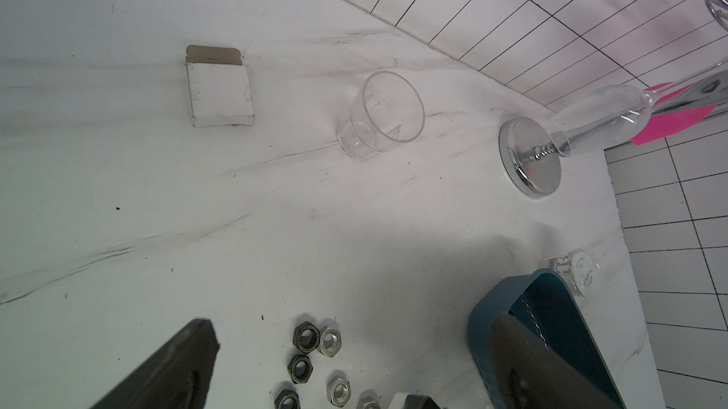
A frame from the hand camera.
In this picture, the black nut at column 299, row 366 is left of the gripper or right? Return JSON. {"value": "left"}
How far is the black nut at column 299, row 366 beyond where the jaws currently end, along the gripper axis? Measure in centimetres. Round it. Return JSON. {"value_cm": 11}
